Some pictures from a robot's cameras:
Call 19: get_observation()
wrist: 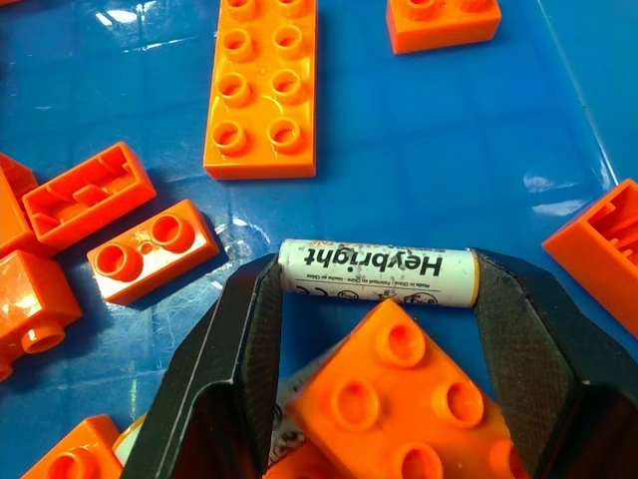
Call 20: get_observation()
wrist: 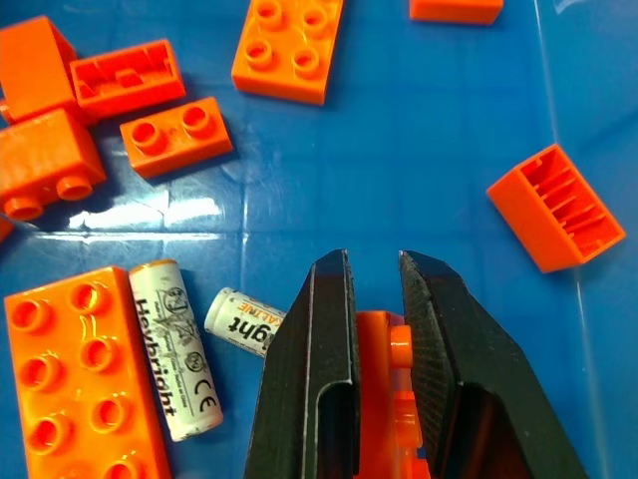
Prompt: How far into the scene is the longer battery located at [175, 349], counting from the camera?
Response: 0.106 metres

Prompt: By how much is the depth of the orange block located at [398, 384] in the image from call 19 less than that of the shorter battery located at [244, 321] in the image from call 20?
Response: 0.026 metres

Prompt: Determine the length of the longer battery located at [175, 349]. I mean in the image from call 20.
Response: 0.047 metres

